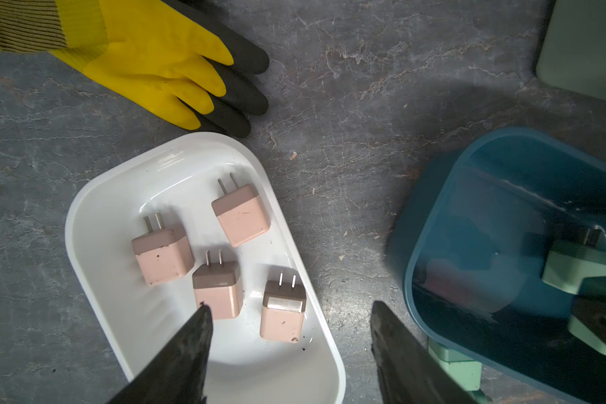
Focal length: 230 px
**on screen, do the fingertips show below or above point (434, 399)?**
Above

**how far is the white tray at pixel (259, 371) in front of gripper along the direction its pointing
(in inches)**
About 3.0 in

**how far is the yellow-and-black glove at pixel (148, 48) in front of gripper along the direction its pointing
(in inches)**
About 6.8 in

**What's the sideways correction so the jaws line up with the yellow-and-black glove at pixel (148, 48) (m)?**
0.123 m left

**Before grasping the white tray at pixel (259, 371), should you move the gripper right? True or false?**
False

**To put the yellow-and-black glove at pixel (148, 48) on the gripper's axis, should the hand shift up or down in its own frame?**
Up

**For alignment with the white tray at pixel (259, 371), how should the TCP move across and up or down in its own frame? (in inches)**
1.2 in left and 7.0 in down

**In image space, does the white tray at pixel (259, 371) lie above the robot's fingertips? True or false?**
False

